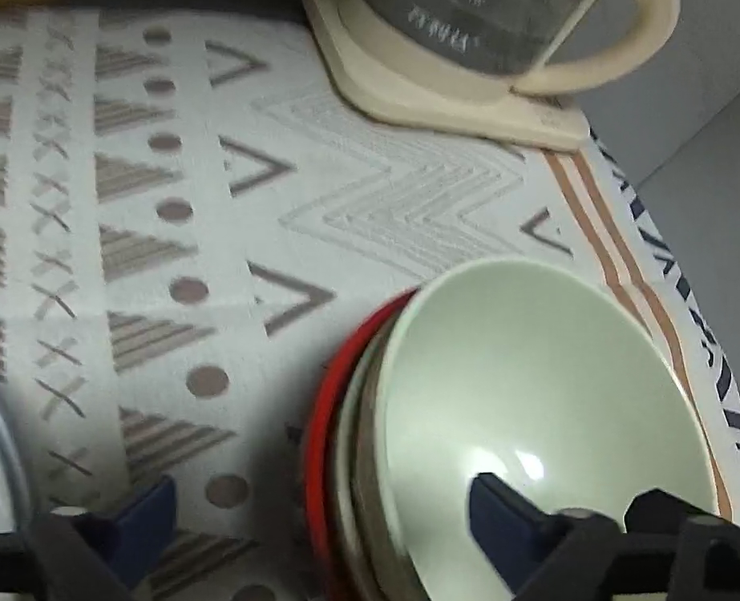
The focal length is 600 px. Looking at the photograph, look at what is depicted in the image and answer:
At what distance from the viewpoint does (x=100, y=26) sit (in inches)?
12.27

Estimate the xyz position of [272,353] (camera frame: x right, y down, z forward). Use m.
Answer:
(-0.042, 0.023, 0.259)

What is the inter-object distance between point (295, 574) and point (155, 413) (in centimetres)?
8.5

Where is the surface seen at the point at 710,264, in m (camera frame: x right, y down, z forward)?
(0.587, -0.070, 0.909)

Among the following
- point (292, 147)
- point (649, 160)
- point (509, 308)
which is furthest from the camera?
point (649, 160)

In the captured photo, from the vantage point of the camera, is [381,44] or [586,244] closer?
[381,44]

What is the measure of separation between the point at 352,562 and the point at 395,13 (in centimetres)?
31.1

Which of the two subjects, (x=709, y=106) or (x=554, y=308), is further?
(x=709, y=106)

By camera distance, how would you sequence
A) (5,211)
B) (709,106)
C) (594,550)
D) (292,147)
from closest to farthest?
(594,550) → (5,211) → (292,147) → (709,106)

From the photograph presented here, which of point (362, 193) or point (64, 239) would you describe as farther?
point (362, 193)

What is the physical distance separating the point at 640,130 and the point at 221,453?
0.858 m

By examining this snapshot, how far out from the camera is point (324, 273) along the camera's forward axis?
0.291 meters

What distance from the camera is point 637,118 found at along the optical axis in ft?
2.679

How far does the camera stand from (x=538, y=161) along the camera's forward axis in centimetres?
42.8

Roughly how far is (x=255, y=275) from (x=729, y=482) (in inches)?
13.55

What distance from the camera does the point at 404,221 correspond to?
13.06 inches

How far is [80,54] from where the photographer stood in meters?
0.296

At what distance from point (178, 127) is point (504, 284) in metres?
0.199

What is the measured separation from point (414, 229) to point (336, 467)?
0.652 feet

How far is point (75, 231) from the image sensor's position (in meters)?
0.246

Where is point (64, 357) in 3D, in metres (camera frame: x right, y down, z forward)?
(-0.122, 0.022, 0.217)

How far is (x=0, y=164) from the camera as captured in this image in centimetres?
24.4

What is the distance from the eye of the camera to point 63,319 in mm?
224
